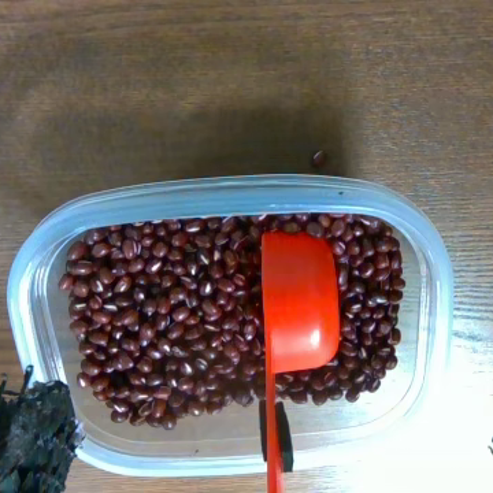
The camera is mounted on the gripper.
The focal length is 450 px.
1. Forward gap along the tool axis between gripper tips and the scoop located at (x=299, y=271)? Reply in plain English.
In the gripper's forward direction, the gap from the tips to the scoop measures 8.1 cm.
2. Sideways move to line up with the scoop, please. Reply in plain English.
The lateral shift required before the jaws line up with the scoop is 0.2 cm right.
